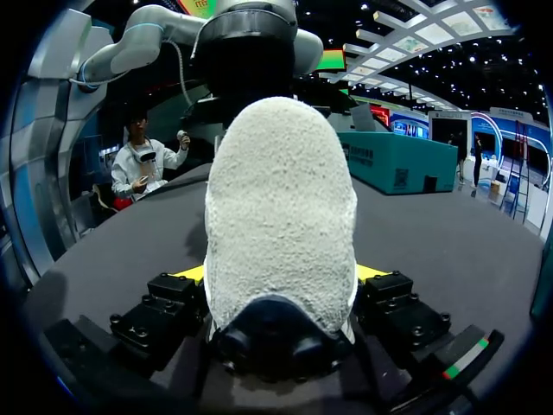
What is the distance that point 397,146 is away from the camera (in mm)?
327

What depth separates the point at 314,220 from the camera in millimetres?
66

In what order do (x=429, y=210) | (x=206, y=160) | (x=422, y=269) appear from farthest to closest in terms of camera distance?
(x=206, y=160)
(x=429, y=210)
(x=422, y=269)

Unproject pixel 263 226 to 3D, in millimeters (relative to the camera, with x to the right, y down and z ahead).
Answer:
(-6, 10, 65)

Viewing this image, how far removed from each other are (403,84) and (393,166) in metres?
7.93

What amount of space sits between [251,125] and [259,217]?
0.04 meters

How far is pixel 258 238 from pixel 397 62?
303.10 inches

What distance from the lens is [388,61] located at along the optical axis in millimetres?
4337

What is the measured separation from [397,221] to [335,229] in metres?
0.24

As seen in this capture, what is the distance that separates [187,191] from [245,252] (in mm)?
431

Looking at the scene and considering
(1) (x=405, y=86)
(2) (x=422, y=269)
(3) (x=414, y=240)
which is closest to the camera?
(2) (x=422, y=269)

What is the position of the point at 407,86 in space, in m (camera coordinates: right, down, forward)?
(4.983, -4.436, 4.848)

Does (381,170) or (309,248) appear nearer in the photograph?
(309,248)

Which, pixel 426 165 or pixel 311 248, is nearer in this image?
pixel 311 248

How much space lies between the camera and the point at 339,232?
0.220 ft

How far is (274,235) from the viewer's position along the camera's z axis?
2.52 inches

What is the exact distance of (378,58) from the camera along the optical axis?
4360mm

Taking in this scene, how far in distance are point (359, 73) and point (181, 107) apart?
627.8cm

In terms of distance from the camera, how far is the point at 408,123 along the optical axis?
5053 millimetres

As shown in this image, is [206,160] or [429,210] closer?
[429,210]

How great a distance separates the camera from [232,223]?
67 mm

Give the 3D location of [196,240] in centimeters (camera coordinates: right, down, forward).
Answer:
(-10.8, 5.4, 21.5)

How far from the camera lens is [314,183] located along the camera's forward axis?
0.227 feet
